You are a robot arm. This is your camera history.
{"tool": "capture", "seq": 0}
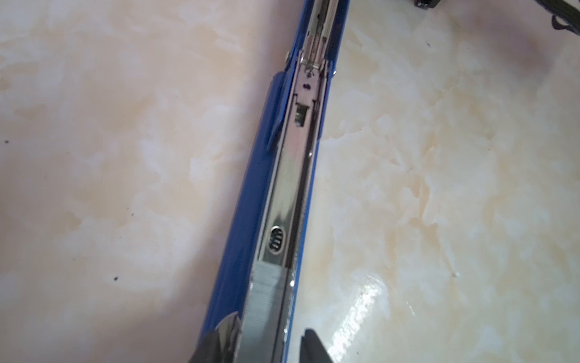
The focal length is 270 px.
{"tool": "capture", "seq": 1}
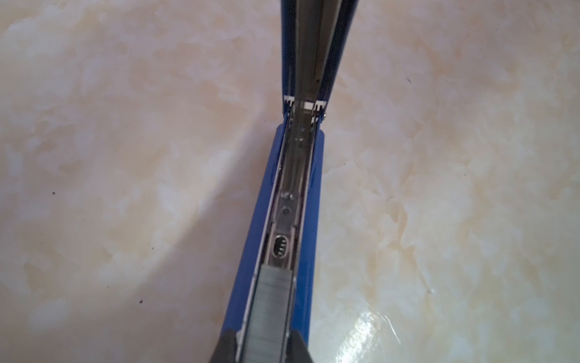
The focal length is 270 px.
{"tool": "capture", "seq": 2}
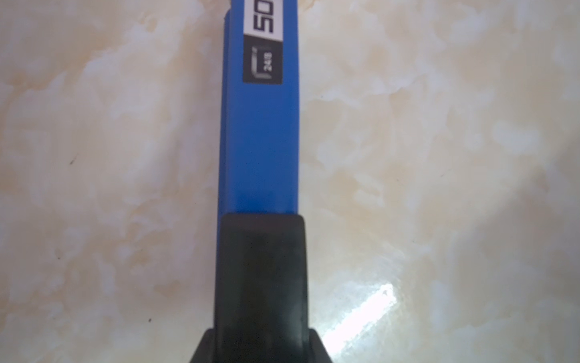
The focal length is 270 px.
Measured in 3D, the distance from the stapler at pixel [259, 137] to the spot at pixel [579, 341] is 19.6 cm.
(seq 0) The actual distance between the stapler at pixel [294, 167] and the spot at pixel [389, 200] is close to 7.0 cm.
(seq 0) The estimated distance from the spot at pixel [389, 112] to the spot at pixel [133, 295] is 17.3 cm.
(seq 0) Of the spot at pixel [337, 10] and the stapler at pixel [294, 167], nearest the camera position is the stapler at pixel [294, 167].
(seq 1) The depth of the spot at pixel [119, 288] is 12.8 cm.
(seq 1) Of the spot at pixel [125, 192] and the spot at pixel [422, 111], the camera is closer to the spot at pixel [125, 192].
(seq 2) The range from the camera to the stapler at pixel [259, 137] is 8.3 cm.
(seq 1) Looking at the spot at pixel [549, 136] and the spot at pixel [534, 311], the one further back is the spot at pixel [549, 136].
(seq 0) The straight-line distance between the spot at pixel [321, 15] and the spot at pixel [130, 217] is 14.1 cm.
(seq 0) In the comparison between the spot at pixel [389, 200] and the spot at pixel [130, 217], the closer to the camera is the spot at pixel [130, 217].
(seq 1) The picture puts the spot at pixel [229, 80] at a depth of 19.0 cm.
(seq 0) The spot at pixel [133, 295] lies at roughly 10.3 cm from the camera.
